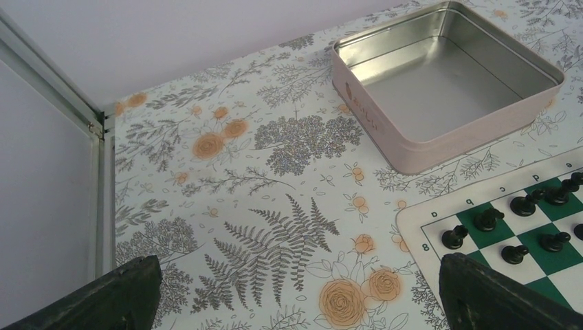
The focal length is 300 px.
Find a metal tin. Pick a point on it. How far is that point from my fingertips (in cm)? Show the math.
Where the fingertips would meet: pixel (298, 271), depth ≈ 9.5 cm
Metal tin: pixel (447, 90), depth ≈ 37.4 cm
Forward = object depth - fingertip depth = 37.4 - 9.5 = 27.9 cm
Right of the fingertips ≈ 19.4 cm
Down from the fingertips ≈ -12.8 cm
Straight-line distance = sqrt(forward^2 + right^2 + down^2) = sqrt(27.9^2 + 19.4^2 + (-12.8)^2) = 36.3 cm
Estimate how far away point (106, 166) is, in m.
0.401
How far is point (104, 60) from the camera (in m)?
0.415
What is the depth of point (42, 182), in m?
0.341
